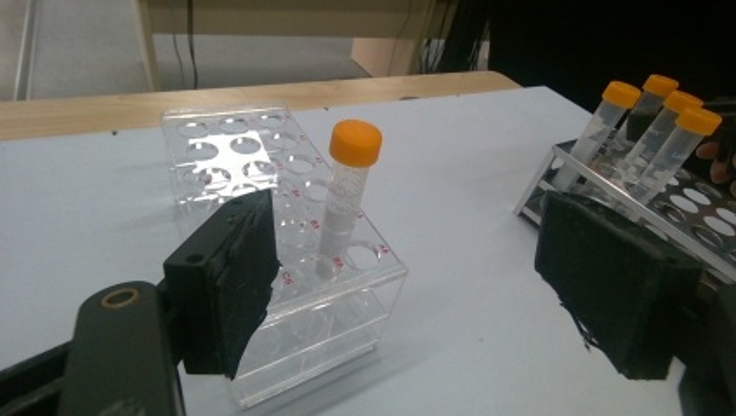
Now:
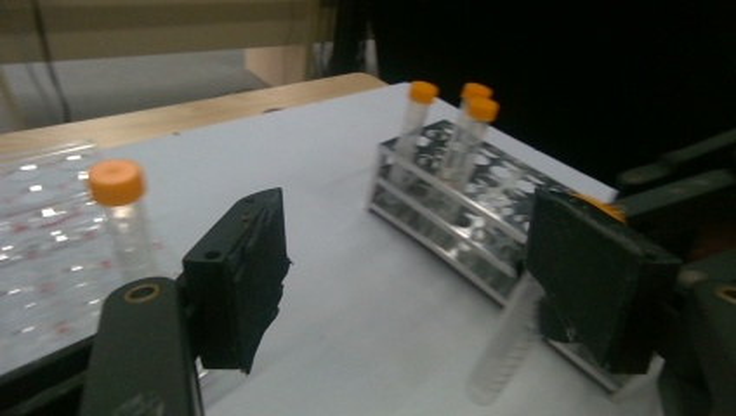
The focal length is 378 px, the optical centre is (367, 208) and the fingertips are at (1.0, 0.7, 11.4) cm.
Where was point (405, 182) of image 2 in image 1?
[574, 189]
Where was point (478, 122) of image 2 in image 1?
[687, 133]
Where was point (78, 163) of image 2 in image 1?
[275, 122]
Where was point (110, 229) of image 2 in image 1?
[335, 189]
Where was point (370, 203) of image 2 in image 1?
[523, 206]
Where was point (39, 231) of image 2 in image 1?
[251, 180]
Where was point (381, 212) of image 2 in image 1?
[532, 216]
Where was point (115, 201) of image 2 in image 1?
[353, 162]
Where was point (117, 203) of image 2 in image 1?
[354, 164]
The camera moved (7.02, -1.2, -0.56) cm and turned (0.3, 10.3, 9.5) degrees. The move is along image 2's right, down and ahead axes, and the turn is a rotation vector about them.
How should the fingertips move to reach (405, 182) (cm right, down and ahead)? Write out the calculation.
Match in image 1: (574, 189)
Lens distortion: small
With the camera's turn undone = (574, 189) rotated by (-0.3, -10.3, -9.5) degrees = (488, 166)
Parallax in x = 488 - 405 = 83 px
Pixels from centre = 488 - 367 = 121 px
Depth = (focal length · move right - pixels from centre · move ahead) / parallax = (378 · 7.02 - 121 · (-0.56)) / 83 = (2653.56 - (-67.76)) / 83 = 2721.32 / 83 = 32.8 cm
Right of the camera = (x - centre x) · depth / focal length = (405 - 367) · 32.8 / 378 = 3.3 cm
Down from the camera = (y - centre y) · depth / focal length = (182 - 208) · 32.8 / 378 = -2.3 cm
From the fingertips = (right, down, depth) - fingertips = (3.3, -2.3, 32.8) - (1.0, 0.7, 11.4) = (2.3, -3.0, 21.4) cm
Between the fingers? no
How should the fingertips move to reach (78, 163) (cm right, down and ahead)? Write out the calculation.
Match in image 1: (275, 122)
Lens distortion: small
With the camera's turn undone = (275, 122) rotated by (-0.3, -10.3, -9.5) degrees = (185, 142)
Parallax in x = 185 - 78 = 107 px
Pixels from centre = 185 - 367 = -182 px
Depth = (focal length · move right - pixels from centre · move ahead) / parallax = (378 · 7.02 - (-182) · (-0.56)) / 107 = (2653.56 - 101.92) / 107 = 2551.64 / 107 = 23.8 cm
Right of the camera ≈ -18.4 cm
Down from the camera ≈ -2.8 cm
From the fingertips = (right, down, depth) - fingertips = (-18.4, -2.8, 23.8) - (1.0, 0.7, 11.4) = (-19.4, -3.5, 12.4) cm
Between the fingers? no
